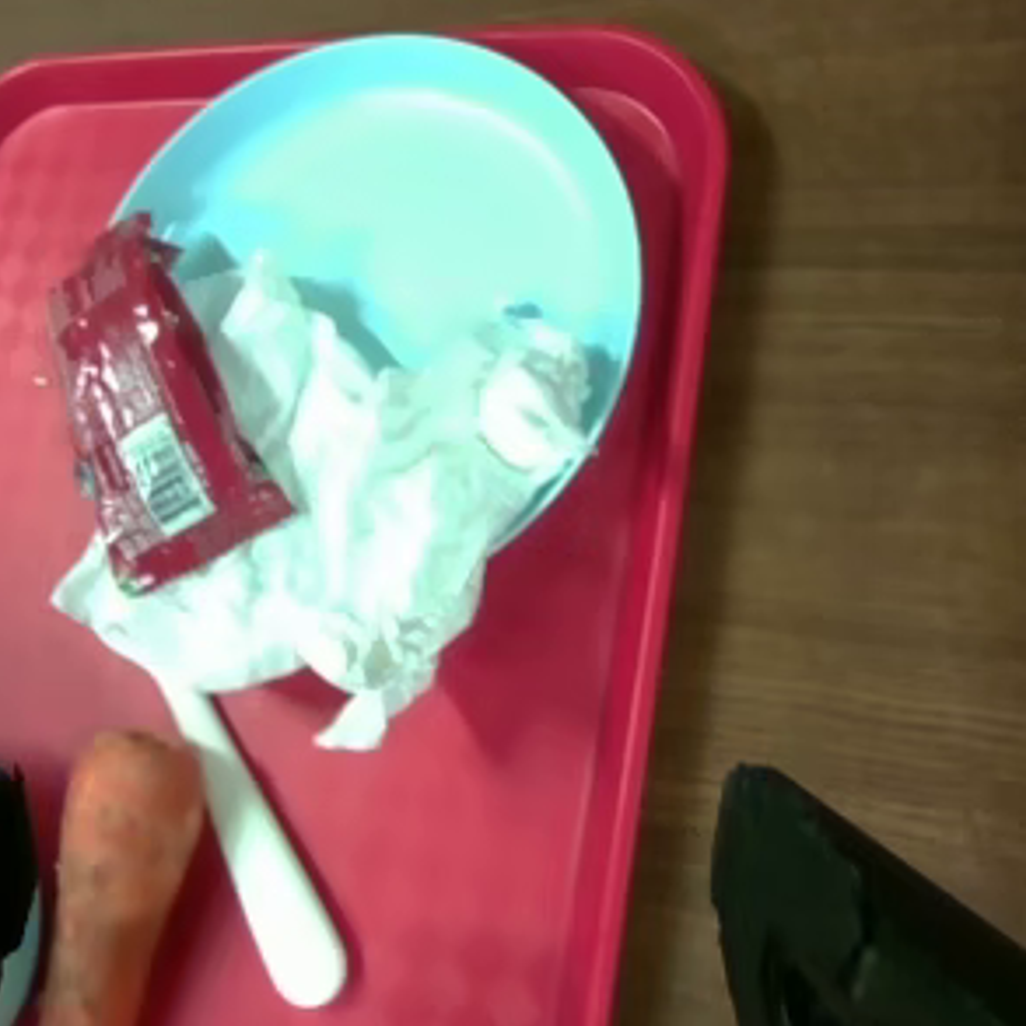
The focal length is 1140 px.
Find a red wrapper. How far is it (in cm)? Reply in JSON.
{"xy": [176, 477], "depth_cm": 32.3}
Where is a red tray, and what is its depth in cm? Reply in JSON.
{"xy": [463, 828], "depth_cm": 30.3}
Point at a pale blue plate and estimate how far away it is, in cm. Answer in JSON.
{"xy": [393, 162], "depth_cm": 36.9}
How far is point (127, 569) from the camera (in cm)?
32.6
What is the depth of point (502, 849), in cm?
29.7
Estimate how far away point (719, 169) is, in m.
0.313
